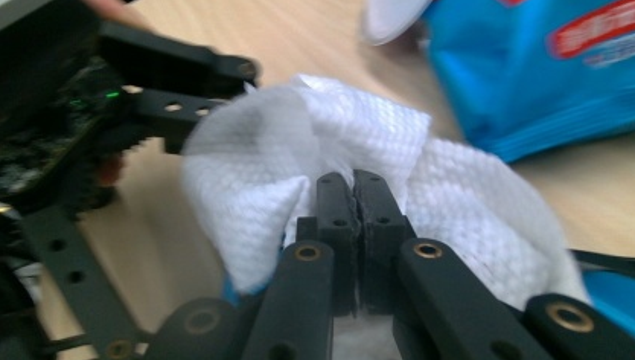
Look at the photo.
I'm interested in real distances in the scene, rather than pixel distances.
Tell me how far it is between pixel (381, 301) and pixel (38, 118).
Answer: 4.2 in
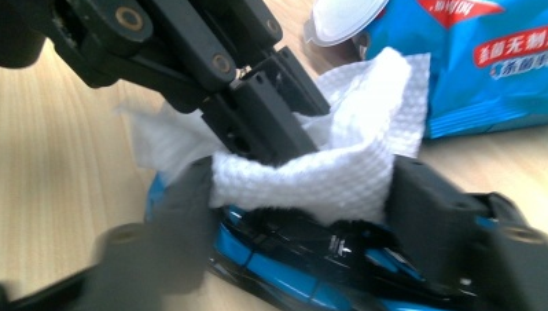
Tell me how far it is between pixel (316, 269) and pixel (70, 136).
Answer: 6.3 in
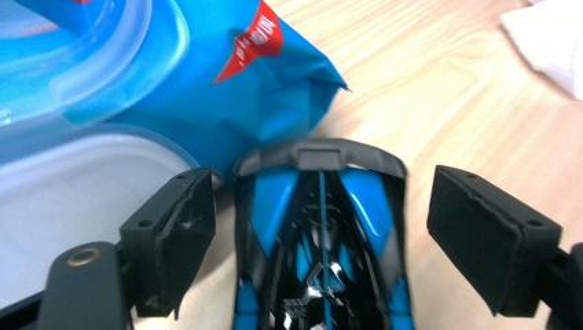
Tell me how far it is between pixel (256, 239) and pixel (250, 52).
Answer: 2.6 in
